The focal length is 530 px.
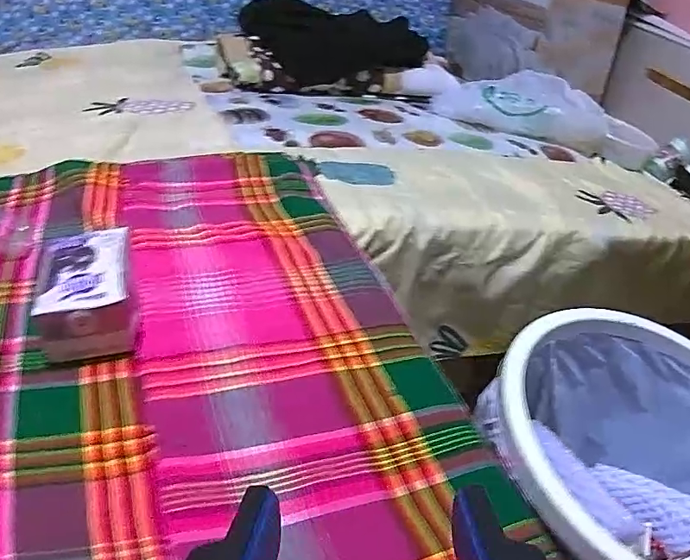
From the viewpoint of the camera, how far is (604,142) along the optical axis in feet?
3.528

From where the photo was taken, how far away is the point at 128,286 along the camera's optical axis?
25.8 cm

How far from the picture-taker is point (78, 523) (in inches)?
7.14

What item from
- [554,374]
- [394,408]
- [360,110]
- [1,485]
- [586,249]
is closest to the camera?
[1,485]

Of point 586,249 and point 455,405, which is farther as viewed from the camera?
point 586,249

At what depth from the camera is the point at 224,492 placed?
0.208m

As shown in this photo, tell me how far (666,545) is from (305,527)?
285 mm

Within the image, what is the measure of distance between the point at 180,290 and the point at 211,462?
130 mm

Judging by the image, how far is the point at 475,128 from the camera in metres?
1.054

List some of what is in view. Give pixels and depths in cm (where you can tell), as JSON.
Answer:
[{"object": "small boxed packet", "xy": [84, 299], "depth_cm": 24.2}, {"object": "yellow sheet", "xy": [507, 206], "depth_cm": 72.3}, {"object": "crumpled clear wrapper", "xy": [2, 232]}, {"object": "pink plaid cloth", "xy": [48, 447], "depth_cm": 20.9}, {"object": "white trash bin", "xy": [559, 507], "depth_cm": 21.5}]

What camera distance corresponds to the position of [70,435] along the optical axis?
21.7cm

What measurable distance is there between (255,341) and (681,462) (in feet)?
1.116

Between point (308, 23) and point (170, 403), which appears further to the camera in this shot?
point (308, 23)

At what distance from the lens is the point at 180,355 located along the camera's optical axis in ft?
0.888

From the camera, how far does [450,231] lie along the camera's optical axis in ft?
2.134

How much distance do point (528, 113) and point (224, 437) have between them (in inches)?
39.63

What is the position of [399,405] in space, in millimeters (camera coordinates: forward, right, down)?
(266, 28, 64)

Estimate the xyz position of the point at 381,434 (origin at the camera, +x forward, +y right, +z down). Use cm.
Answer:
(25.0, 1.7, 7.4)
